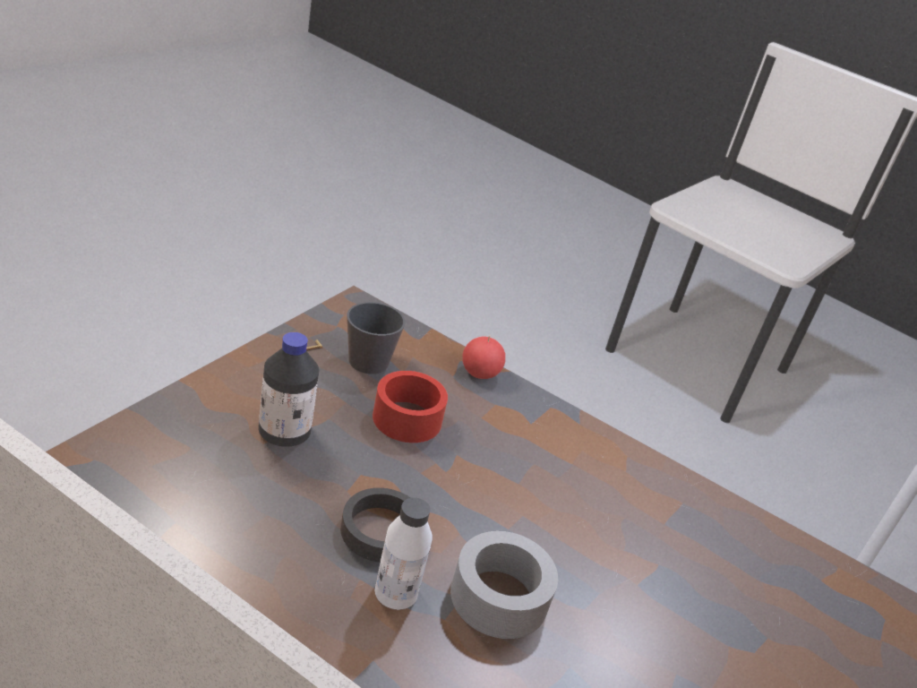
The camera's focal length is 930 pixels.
Question: Which is further into the scene, point <402, 271> or the bottle at <405, 555>?
Answer: point <402, 271>

Question: Which of point <542, 529> and point <107, 270> is the camera farther from?
Answer: point <107, 270>

Question: camera to the cup at <372, 346> distance pls
Give it in feet.
Answer: roughly 4.3 feet

Question: Estimate the distance from the camera to point <131, 374>. Give it in feet.
Answer: roughly 7.2 feet

Question: How much more depth does point <668, 113> have than point <460, 598> (feet)?
Answer: roughly 7.8 feet

